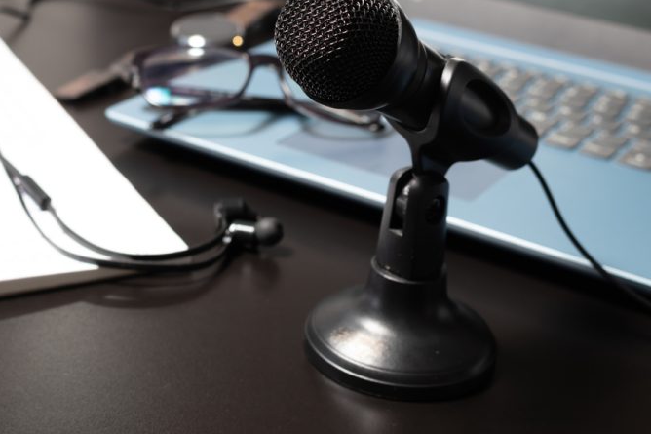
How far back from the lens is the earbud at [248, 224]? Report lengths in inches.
23.3in
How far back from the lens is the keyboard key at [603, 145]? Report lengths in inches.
24.9in
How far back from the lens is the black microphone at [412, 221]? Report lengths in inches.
20.0in
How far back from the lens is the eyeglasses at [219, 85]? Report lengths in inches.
27.6in
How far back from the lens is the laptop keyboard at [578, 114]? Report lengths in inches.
26.0in
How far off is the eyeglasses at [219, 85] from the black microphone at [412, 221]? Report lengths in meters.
0.218m
